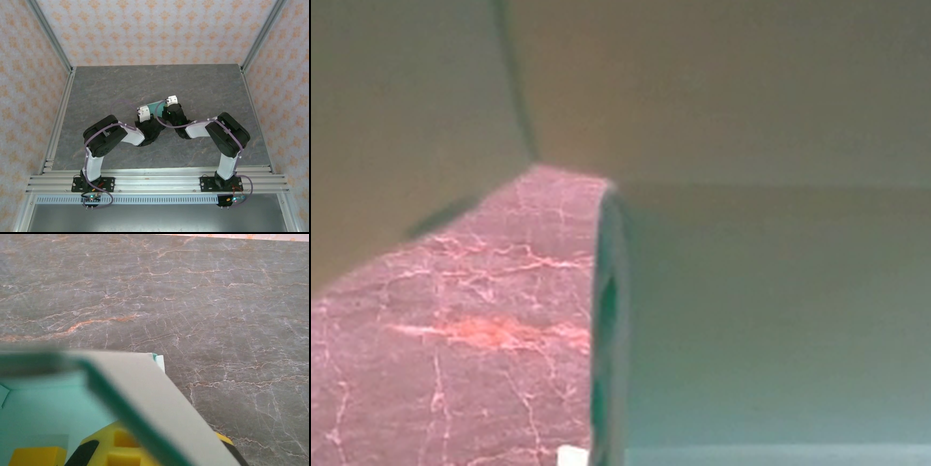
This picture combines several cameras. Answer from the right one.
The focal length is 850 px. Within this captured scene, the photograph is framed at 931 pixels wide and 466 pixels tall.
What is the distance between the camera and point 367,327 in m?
0.216

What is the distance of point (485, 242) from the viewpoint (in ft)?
0.802

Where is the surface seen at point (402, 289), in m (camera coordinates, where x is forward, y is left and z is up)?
(0.228, 0.060, -0.015)

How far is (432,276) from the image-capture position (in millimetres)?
233

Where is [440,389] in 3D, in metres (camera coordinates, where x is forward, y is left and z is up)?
(0.199, 0.043, -0.038)

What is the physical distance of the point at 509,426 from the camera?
190mm

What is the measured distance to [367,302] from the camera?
224mm

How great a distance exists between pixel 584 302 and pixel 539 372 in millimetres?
28

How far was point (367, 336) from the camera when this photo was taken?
0.214 m

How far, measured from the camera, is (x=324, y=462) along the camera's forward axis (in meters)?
0.181

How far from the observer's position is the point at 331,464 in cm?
18.1

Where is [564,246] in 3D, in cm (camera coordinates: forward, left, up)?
(24.3, 1.6, -0.4)

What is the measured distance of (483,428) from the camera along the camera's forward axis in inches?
7.46
